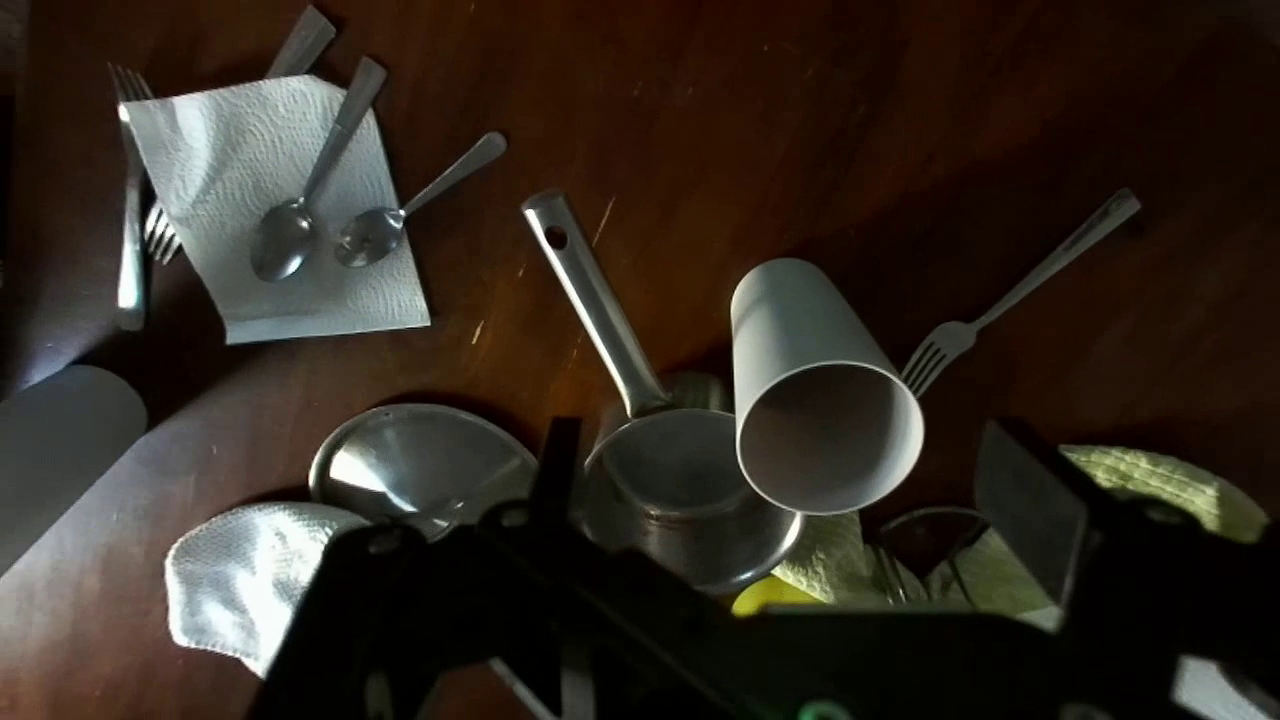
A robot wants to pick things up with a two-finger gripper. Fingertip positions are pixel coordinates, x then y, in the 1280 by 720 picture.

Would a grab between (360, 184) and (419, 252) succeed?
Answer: No

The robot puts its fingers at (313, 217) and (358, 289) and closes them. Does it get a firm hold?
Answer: No

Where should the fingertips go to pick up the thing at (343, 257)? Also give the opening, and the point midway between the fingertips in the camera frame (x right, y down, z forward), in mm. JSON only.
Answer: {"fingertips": [[342, 200], [405, 264]], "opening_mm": 54, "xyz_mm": [-176, -86, 478]}

